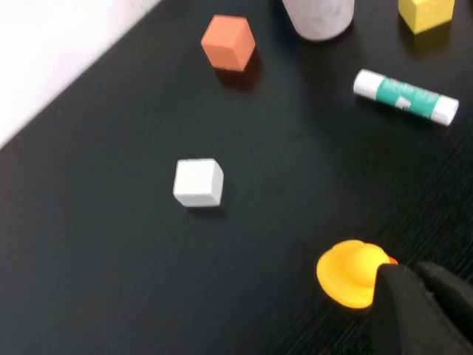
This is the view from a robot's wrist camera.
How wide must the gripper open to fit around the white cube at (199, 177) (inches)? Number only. 1.7
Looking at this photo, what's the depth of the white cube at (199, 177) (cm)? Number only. 39.1
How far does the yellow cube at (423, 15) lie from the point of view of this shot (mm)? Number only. 407
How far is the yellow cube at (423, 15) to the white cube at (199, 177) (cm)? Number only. 24.7
